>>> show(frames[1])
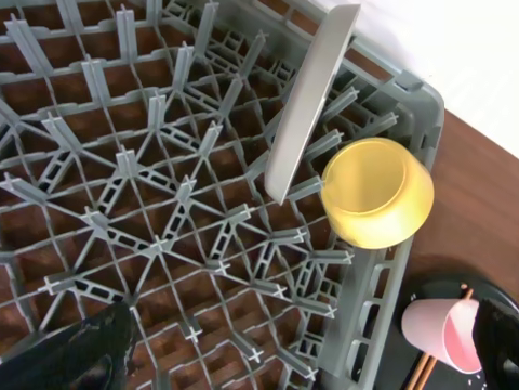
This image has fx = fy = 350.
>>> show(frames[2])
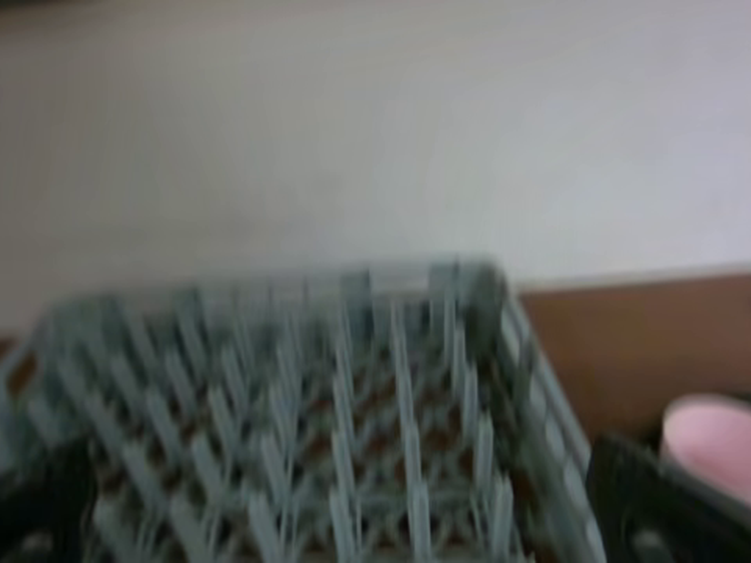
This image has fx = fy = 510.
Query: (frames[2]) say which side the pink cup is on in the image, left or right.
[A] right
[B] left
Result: A
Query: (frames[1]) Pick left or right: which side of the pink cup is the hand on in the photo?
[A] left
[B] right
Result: A
